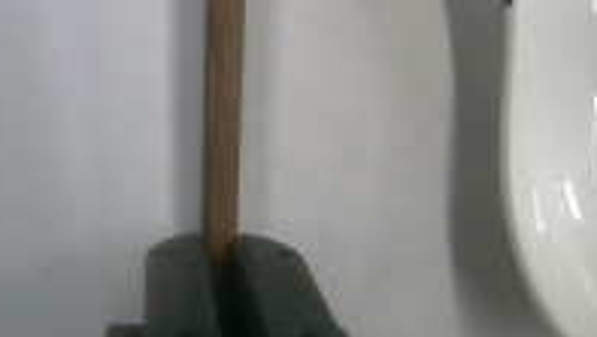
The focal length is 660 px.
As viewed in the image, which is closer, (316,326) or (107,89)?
(316,326)

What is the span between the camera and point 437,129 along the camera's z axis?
0.12 meters

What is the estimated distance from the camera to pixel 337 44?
11.9 centimetres

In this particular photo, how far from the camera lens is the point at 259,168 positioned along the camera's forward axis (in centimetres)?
11.6

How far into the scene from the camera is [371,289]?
0.399 feet

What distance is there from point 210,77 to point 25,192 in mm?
37

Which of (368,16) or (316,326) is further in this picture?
(368,16)

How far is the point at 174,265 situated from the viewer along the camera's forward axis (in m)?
0.09

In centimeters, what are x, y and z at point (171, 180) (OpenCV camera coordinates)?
(-2.2, 0.2, 11.3)

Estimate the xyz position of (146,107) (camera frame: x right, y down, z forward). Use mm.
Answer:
(-26, -10, 111)

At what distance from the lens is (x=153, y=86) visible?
0.366ft

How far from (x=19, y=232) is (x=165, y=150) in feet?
0.10

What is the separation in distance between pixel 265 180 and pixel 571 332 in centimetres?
5.3

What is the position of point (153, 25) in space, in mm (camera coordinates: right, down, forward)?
(-25, -24, 111)

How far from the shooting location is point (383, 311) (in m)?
0.12

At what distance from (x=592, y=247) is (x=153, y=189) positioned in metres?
0.07

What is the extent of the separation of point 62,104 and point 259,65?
34mm

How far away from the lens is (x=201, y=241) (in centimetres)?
9.6

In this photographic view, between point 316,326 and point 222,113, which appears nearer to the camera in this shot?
point 316,326

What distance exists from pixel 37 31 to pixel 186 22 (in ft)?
0.08

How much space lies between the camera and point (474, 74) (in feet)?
0.41
